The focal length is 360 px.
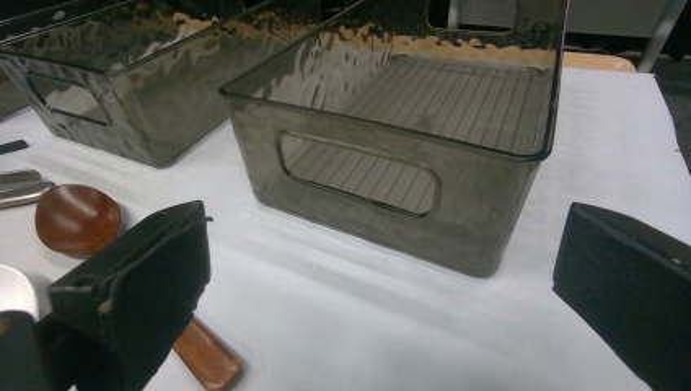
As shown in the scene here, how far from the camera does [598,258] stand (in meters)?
0.072

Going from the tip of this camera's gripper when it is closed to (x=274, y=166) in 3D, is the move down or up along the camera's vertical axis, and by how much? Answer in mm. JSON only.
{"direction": "up", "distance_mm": 22}

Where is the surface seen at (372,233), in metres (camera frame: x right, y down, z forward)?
(0.015, 0.021, 0.191)

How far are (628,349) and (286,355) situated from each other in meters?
0.125

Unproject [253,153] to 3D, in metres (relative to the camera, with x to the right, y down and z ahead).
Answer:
(-0.051, -0.023, 0.196)

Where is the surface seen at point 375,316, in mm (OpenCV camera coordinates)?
(14, 57, 165)

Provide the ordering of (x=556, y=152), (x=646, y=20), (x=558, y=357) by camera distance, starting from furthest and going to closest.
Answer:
(x=646, y=20) → (x=556, y=152) → (x=558, y=357)

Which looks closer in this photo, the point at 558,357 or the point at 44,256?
the point at 558,357

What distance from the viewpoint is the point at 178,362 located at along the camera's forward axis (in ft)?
0.508

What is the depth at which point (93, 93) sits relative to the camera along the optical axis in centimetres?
23.5

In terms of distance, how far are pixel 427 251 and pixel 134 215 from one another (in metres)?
0.187

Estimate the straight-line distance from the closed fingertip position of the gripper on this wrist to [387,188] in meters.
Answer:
0.117

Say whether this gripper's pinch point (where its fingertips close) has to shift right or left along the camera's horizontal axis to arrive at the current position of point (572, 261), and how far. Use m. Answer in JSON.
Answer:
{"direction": "right", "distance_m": 0.042}

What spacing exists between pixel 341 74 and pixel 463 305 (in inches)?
8.12

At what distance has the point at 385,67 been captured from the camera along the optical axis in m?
0.365

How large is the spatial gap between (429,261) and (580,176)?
0.126 m

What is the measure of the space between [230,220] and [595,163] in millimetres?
242

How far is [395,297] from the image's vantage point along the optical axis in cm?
17.2

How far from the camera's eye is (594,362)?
14.3 cm

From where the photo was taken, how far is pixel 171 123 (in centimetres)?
25.9

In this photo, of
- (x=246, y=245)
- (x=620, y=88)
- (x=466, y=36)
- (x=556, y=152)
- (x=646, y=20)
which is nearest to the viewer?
(x=246, y=245)

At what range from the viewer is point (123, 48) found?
402mm

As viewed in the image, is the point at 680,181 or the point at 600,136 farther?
the point at 600,136

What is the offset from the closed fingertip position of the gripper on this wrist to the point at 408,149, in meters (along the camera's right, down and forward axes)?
(0.017, -0.025, 0.032)

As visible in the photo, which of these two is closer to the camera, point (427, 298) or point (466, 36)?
point (427, 298)

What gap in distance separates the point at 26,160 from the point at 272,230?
23.6 cm

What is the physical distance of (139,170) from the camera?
266 millimetres
